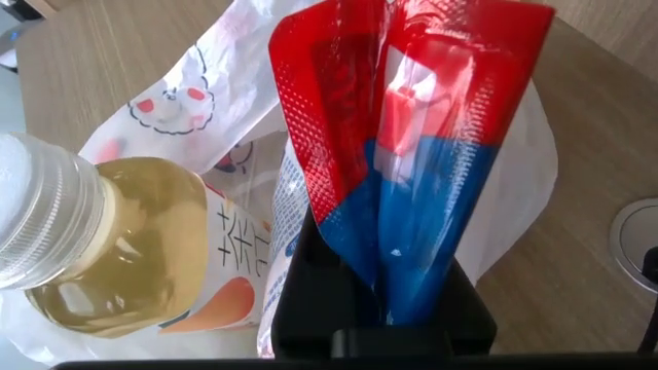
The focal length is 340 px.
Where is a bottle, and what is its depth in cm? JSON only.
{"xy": [108, 256], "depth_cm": 9.8}
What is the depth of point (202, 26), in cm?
35.2
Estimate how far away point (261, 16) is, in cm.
18.5
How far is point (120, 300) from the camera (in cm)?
10.4
